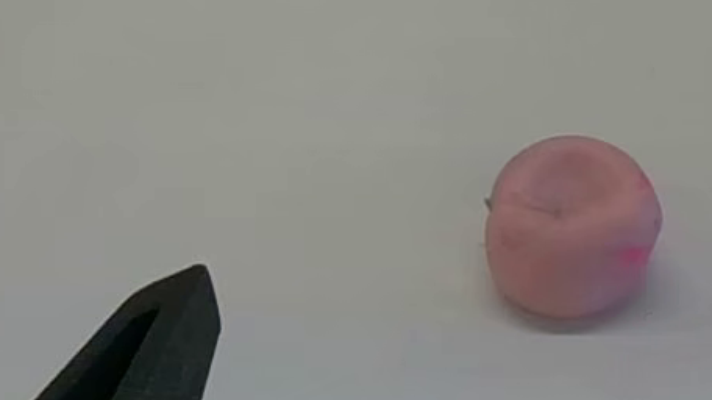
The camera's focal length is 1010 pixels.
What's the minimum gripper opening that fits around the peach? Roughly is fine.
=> Approximately 5 cm
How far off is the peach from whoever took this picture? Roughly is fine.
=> Approximately 32 cm
